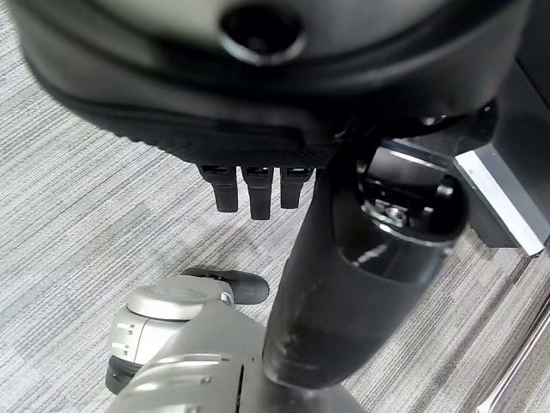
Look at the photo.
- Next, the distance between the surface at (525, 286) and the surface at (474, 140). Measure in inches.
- About 40.1 in, straight-line.
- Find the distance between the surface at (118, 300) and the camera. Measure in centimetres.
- Estimated at 53.2 cm.
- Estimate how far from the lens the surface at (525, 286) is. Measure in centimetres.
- Roughly 78.8 cm from the viewpoint.
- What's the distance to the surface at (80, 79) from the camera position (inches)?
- The depth is 1.9 in.
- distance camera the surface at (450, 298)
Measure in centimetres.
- 72.3 cm or so.
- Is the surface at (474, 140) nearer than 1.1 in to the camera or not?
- Nope
